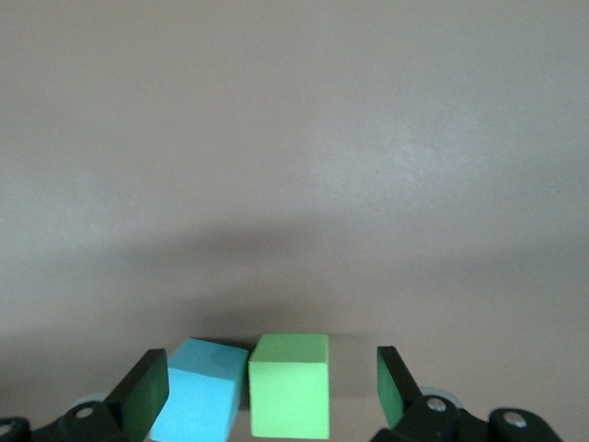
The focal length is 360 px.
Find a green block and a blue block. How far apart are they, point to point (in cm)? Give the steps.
Green block: at (289, 363), depth ~ 26.8 cm
Blue block: at (205, 370), depth ~ 28.1 cm
Difference across the image ~ 6.8 cm
Depth difference = 28.1 - 26.8 = 1.3 cm
Distance = sqrt(difference across the image**2 + depth difference**2) = sqrt(6.8**2 + 1.3**2) = 6.9 cm
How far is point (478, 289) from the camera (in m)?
0.315
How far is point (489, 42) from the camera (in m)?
0.302
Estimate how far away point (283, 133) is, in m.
0.316
